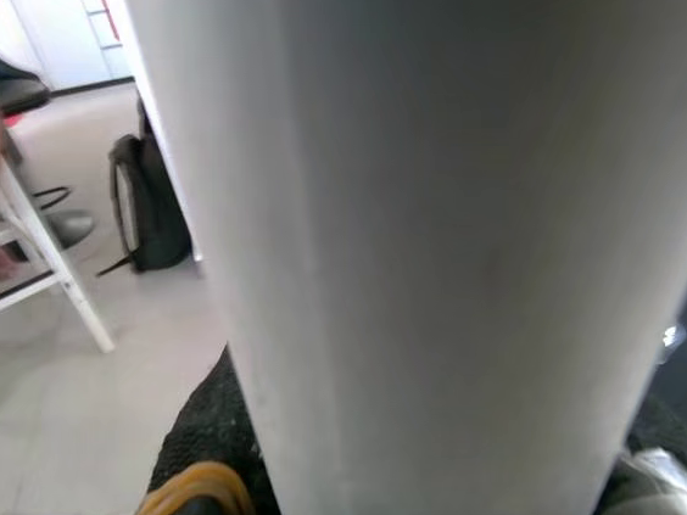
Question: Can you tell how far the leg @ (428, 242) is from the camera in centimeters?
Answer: 4.3

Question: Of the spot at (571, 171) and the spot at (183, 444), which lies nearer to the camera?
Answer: spot at (571, 171)

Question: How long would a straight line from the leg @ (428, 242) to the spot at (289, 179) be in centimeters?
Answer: 1.3

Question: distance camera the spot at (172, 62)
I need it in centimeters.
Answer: 4.4

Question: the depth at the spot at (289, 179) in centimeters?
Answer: 4.3

